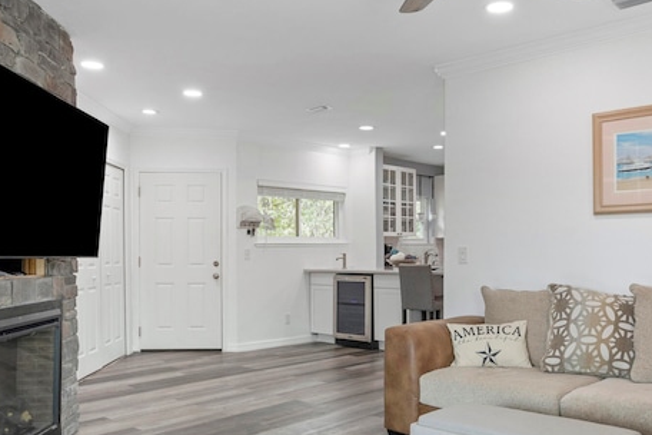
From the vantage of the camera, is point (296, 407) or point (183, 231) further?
point (183, 231)

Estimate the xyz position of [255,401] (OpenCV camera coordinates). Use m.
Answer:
(-0.49, 1.33, 4.65)

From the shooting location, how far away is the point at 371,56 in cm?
437

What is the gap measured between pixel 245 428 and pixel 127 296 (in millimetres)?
3344

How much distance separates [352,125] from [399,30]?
290 cm

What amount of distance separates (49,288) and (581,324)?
2.87m

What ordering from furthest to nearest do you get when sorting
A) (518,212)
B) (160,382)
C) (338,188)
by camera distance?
(338,188)
(160,382)
(518,212)

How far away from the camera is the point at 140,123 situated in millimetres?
6822

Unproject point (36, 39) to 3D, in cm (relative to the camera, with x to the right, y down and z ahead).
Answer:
(-154, -95, 363)

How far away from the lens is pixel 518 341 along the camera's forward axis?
11.7 ft

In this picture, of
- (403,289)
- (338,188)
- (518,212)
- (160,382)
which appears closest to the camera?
(518,212)

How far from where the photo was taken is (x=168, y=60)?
4.55 meters

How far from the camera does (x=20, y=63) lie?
343 cm

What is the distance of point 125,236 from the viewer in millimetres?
6718

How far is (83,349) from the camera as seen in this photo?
18.4 ft

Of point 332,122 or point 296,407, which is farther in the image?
point 332,122

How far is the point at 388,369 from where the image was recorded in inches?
142

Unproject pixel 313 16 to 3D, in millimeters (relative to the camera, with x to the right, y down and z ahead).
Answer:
(-53, -1107, 3640)

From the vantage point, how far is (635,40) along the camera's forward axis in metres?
3.64

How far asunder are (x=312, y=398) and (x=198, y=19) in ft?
8.88

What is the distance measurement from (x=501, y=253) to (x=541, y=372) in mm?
998

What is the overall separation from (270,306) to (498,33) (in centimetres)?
445

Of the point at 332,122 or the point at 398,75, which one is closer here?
the point at 398,75
